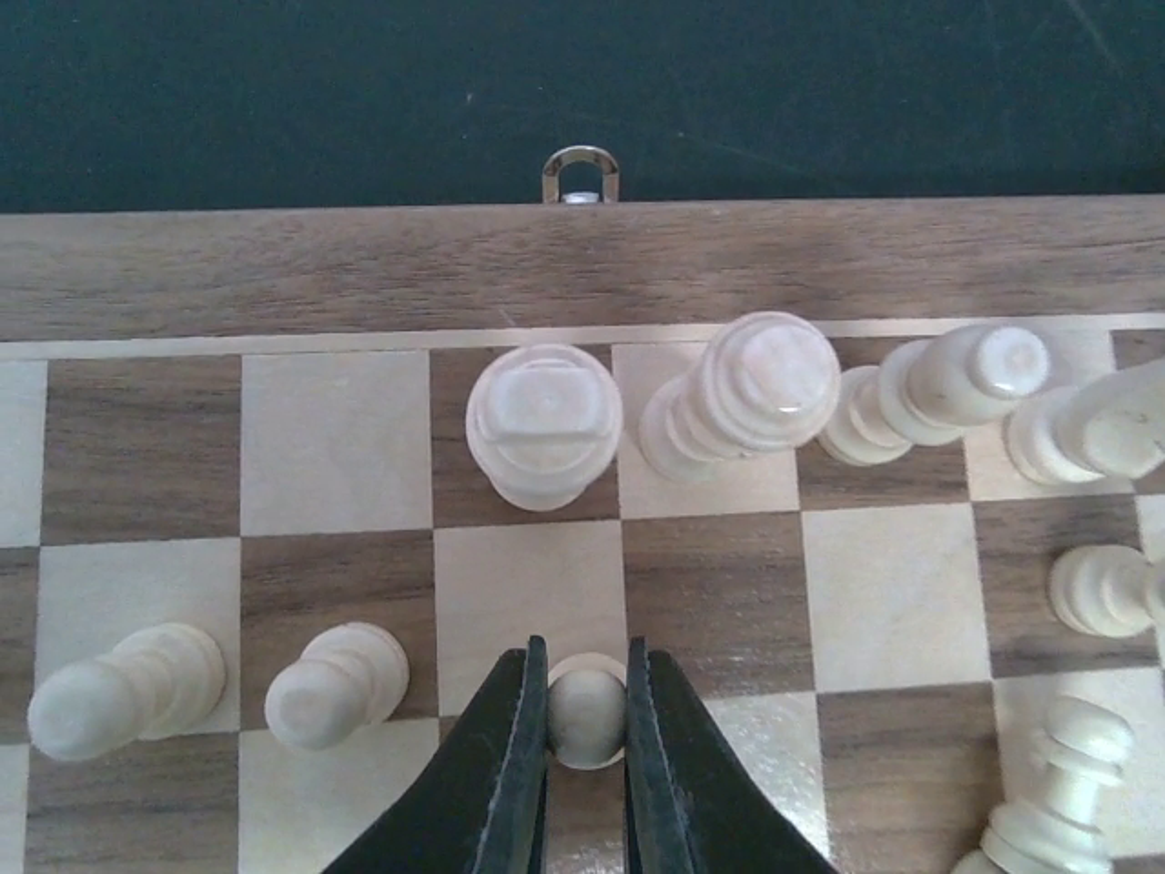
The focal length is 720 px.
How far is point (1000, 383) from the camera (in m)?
0.082
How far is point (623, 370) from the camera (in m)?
0.121
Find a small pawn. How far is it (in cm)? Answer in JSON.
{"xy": [159, 681], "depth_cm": 9.5}
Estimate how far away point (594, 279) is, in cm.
12.3
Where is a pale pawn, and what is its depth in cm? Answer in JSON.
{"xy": [1102, 428], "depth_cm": 10.5}
